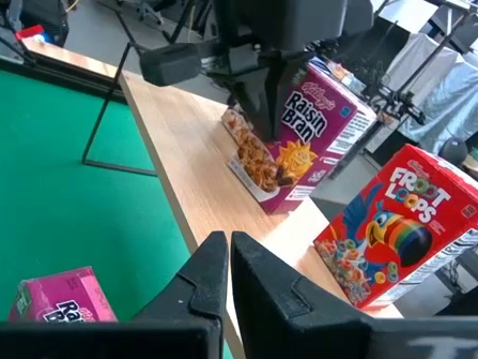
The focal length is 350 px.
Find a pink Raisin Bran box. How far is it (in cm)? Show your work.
Pixel: (60, 298)
Endpoints: (16, 296), (103, 294)
Size in pixels = √((103 - 16)² + (296 - 294)²) = 87 px
True size ≈ 4.6 cm
Distance from the camera = focal length × true size / size in pixels = 350 × 4.6 / 87 = 18.5 cm
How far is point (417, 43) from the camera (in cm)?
384.1
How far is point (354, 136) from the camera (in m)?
0.30
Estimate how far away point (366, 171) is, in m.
4.42
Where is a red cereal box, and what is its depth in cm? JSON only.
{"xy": [423, 212], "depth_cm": 24.8}
